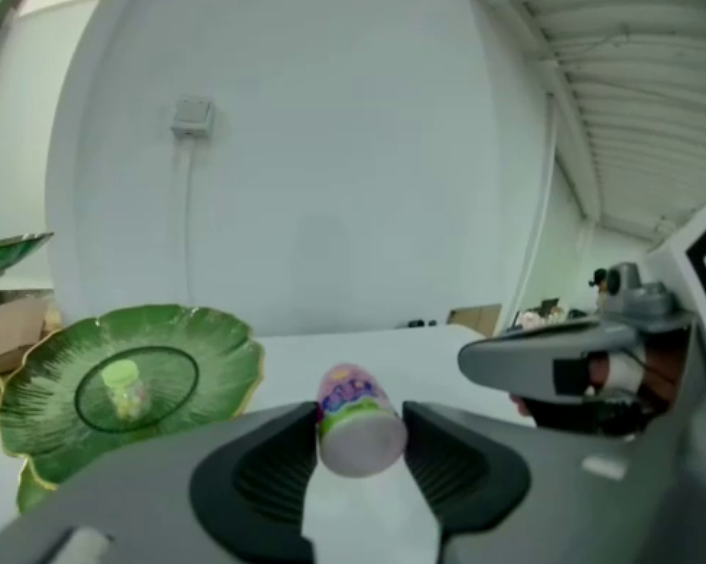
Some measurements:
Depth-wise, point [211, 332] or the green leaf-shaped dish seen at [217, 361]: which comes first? The green leaf-shaped dish seen at [217, 361]
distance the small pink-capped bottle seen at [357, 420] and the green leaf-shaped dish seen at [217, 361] About 5 inches
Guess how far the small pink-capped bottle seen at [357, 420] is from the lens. About 3 inches
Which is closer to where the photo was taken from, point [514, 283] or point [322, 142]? Point [322, 142]
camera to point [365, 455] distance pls About 3 inches
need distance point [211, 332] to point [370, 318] About 24 inches
